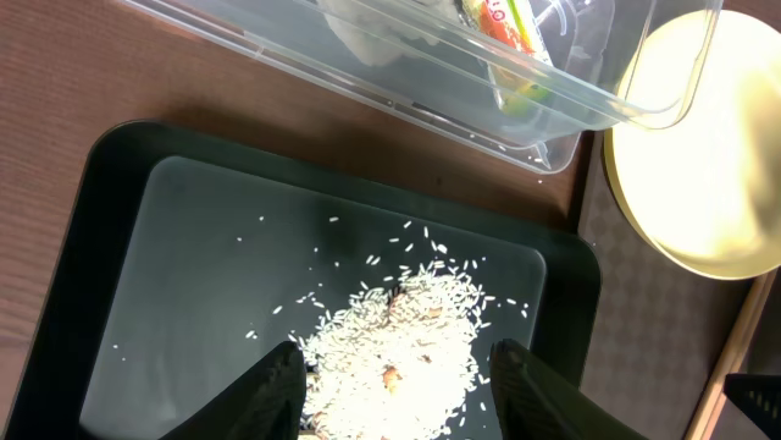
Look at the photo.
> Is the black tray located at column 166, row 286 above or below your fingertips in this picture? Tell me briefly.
The black tray located at column 166, row 286 appears above the fingertips in the picture.
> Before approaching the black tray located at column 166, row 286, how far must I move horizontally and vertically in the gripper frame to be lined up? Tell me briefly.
You'd move 12.4 centimetres left and 5.6 centimetres down.
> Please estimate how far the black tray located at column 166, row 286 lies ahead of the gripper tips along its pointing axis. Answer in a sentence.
To be level with the black tray located at column 166, row 286, the gripper must still advance 10.8 centimetres.
